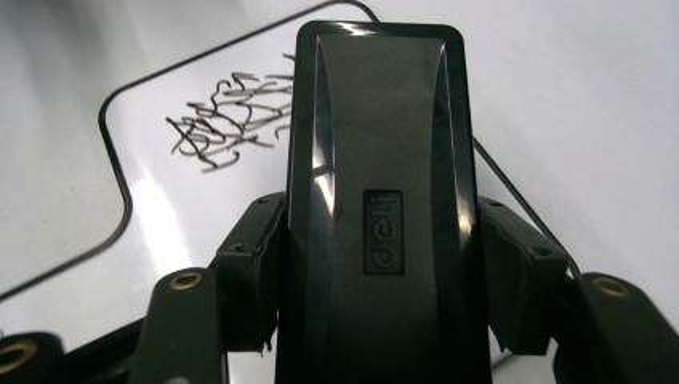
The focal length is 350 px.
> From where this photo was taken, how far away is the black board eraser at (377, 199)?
Approximately 7.7 cm.
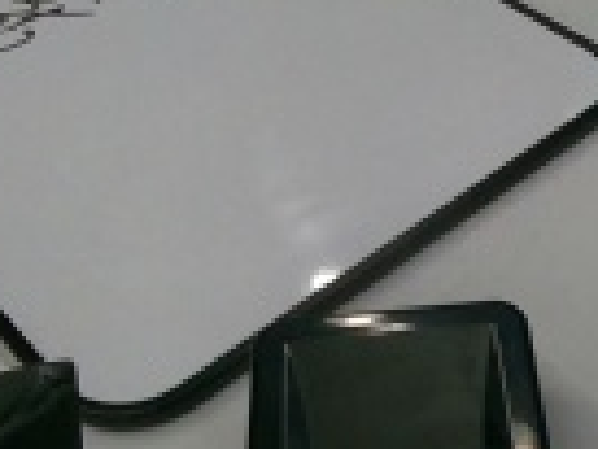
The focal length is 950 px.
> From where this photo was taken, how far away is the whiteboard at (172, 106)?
Approximately 25.4 cm.
